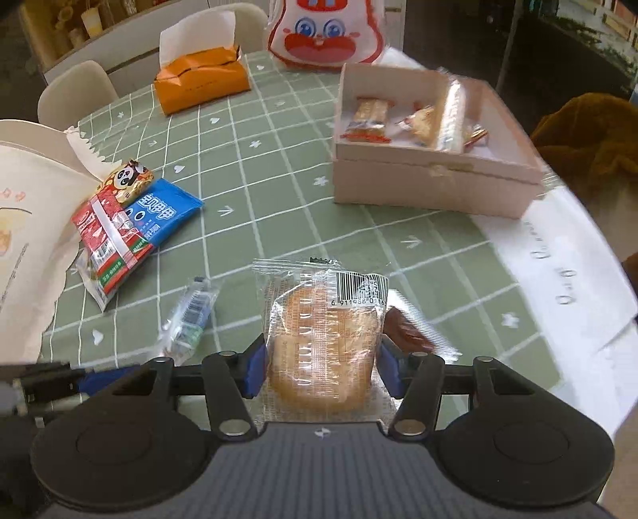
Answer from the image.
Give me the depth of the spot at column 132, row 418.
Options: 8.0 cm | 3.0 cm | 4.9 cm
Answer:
4.9 cm
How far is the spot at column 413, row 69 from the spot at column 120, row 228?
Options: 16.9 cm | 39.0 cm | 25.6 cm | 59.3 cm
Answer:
39.0 cm
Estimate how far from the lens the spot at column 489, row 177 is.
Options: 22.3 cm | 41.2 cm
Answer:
22.3 cm
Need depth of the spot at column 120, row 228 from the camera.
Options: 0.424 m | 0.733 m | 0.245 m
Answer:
0.245 m
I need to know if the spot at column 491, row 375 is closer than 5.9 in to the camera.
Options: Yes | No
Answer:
Yes
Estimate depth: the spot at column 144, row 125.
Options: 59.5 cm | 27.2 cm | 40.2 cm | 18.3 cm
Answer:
40.2 cm
